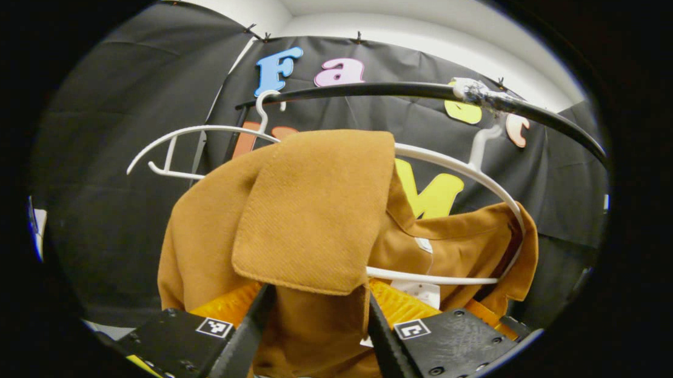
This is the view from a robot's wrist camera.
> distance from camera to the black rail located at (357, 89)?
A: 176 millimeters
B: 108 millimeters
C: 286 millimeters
A
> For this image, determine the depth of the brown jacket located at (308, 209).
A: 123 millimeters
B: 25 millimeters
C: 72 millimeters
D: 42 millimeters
C
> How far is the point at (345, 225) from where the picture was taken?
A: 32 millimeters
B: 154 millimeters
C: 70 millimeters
C
